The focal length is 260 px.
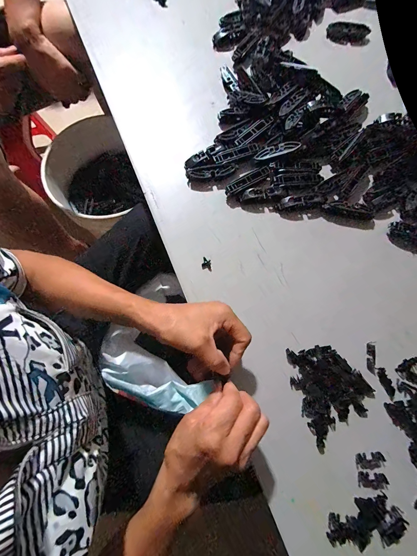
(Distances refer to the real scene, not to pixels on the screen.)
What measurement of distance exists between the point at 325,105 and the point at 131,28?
405 mm

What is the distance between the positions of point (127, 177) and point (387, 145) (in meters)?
0.597

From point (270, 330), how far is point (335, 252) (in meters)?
0.159

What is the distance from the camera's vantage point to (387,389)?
348 millimetres

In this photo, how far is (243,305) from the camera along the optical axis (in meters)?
0.385

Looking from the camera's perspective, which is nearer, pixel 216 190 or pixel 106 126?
pixel 216 190

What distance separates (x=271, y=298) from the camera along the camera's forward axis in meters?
0.384

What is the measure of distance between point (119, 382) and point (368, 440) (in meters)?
0.415

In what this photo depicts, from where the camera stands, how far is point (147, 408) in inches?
18.71

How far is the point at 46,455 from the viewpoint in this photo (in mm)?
204

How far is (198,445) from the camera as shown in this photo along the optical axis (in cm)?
24.1

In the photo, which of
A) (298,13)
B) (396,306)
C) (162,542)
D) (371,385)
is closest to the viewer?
(162,542)

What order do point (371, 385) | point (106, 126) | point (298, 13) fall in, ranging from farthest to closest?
point (106, 126)
point (298, 13)
point (371, 385)

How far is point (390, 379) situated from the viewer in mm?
348

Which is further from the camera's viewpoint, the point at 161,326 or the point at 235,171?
the point at 235,171

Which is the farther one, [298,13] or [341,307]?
[298,13]

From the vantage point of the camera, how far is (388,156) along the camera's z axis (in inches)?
16.46

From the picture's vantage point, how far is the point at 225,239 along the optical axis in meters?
0.406

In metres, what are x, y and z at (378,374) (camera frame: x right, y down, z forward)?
(0.231, 0.131, 0.352)

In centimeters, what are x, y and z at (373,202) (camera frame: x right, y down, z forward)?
(26.0, -11.8, 40.7)

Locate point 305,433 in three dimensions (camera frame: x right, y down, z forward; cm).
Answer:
(12.5, 20.1, 33.4)

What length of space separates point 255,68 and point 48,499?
625mm

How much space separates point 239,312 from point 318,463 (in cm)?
21.2
